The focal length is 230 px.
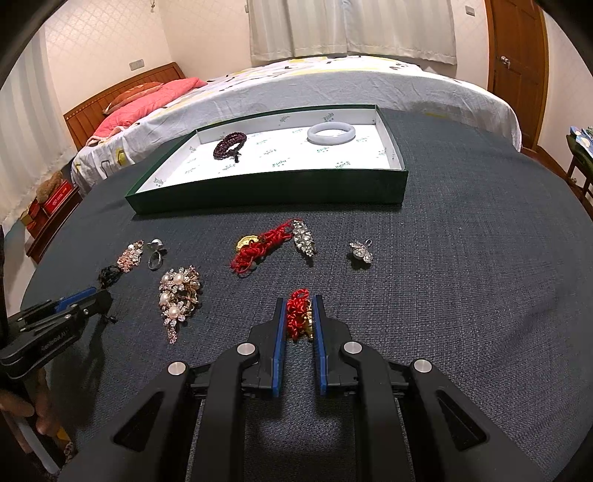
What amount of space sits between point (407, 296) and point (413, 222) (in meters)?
0.069

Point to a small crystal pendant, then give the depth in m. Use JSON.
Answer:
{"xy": [361, 252], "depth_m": 0.147}

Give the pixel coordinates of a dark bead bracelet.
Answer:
[230, 143]

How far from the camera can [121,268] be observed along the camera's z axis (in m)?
0.186

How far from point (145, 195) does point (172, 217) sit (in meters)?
0.047

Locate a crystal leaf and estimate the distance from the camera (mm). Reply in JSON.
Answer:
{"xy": [303, 241], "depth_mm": 163}

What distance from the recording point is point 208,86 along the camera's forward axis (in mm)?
1088

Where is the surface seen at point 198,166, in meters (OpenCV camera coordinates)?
(-0.152, -0.124, 0.304)

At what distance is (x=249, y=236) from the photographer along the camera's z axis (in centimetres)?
17.9

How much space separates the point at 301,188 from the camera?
0.188 metres

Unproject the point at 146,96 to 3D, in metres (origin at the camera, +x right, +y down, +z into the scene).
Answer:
(-0.964, -0.959, 0.948)

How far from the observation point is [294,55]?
4.323 ft

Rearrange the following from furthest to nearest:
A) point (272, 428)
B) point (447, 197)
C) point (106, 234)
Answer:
point (106, 234)
point (447, 197)
point (272, 428)

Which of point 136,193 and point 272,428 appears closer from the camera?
point 272,428

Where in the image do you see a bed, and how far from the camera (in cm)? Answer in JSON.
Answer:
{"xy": [333, 85], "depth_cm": 42.8}

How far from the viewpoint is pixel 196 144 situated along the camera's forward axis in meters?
0.363

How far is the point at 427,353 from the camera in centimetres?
10.3

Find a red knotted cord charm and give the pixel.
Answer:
(298, 315)

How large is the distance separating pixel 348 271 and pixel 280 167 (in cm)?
15.9

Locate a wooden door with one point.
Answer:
[518, 63]

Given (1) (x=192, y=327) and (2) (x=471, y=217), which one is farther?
(2) (x=471, y=217)

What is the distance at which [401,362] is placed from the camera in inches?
4.11

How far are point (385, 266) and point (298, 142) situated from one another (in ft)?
0.732
